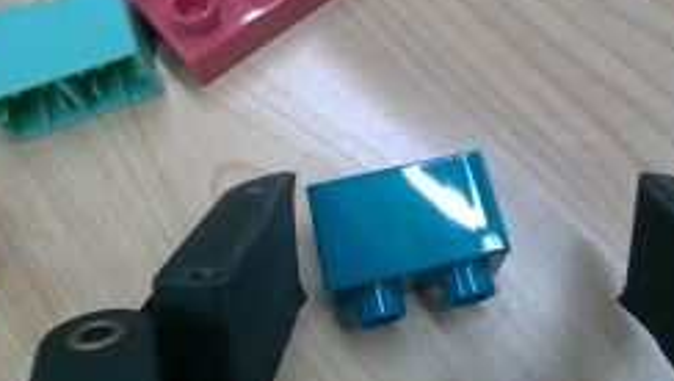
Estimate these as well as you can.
**Which of these is closer to the viewer: the teal brick seen at (410, 225) or the point at (183, 321)?**
The point at (183, 321).

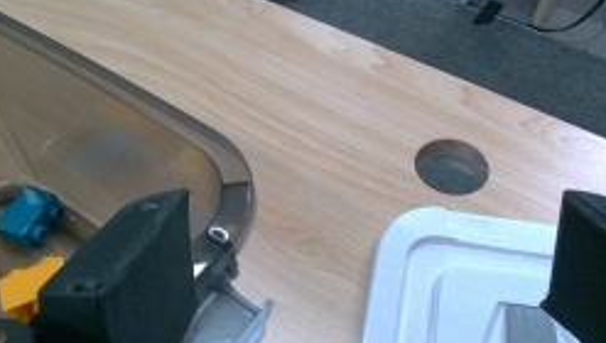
**Which of these is closer to the viewer: the point at (126, 77) or the point at (592, 45)?**
The point at (126, 77).

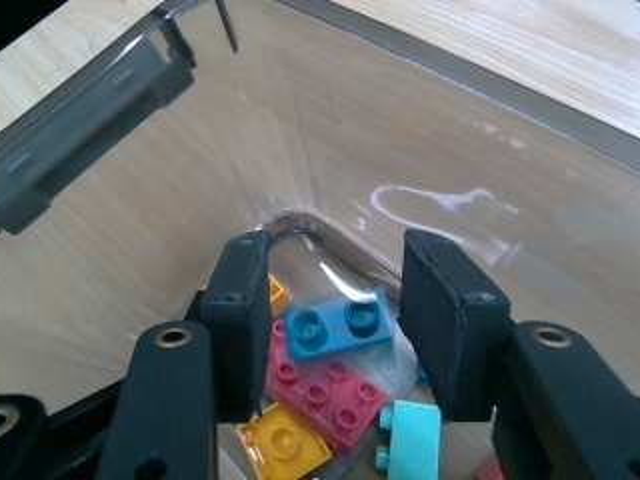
**Which of these is closer to the viewer: the yellow brick seen at (283, 441) or the point at (335, 109)?**
The yellow brick seen at (283, 441).

